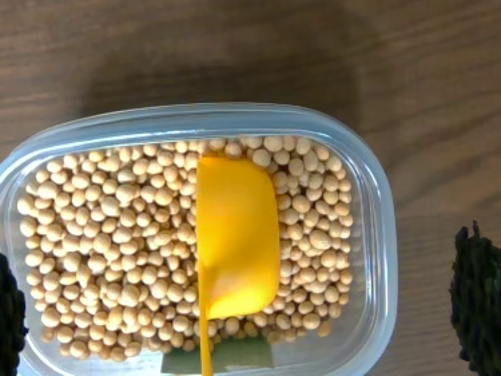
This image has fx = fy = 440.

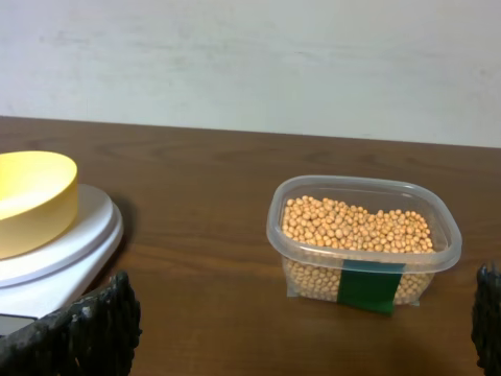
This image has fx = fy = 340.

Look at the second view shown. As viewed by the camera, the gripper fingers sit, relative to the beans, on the left.
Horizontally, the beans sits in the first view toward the left.
